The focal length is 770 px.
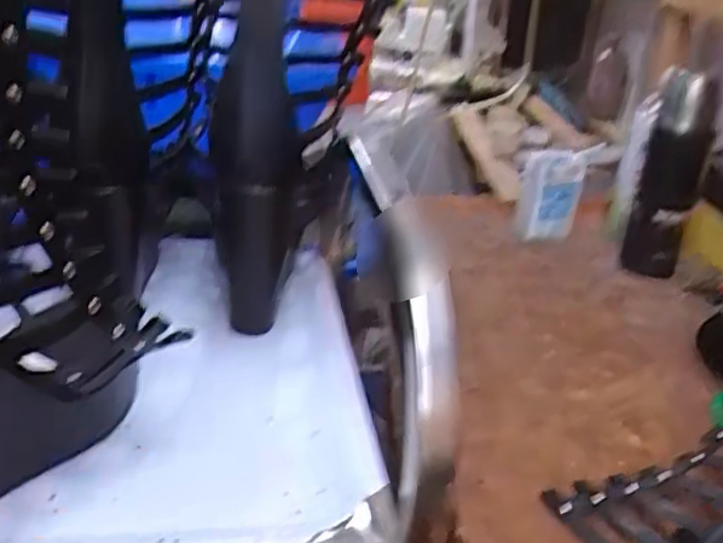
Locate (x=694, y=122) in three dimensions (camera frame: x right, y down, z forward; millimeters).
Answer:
(364, -162, 846)

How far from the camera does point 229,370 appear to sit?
2.021 ft

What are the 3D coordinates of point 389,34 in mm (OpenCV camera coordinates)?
(75, -627, 2043)

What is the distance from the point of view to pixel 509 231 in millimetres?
990

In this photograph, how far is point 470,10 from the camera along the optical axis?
71.45 inches

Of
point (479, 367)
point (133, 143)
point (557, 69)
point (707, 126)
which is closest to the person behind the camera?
point (133, 143)

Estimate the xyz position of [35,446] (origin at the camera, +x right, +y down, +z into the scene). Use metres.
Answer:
(-0.202, 0.108, 0.473)

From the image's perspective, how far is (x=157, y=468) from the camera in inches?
20.25

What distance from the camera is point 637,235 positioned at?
92.5 centimetres

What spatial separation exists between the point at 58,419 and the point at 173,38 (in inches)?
11.55

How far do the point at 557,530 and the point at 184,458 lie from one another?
0.849 feet

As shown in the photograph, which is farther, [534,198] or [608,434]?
[534,198]

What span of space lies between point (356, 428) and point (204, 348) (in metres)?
0.17

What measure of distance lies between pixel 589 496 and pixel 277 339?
27.3 cm

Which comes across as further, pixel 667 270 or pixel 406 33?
pixel 406 33

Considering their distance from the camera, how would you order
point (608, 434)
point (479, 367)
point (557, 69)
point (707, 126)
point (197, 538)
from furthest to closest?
point (557, 69) > point (707, 126) > point (479, 367) > point (608, 434) > point (197, 538)

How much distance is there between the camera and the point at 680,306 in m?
0.85

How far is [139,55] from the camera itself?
0.57 meters

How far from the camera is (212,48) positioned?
621 millimetres

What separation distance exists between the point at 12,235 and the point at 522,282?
23.54 inches

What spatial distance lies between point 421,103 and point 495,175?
0.36m

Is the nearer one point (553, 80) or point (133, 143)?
point (133, 143)

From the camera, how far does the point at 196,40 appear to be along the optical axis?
595 millimetres
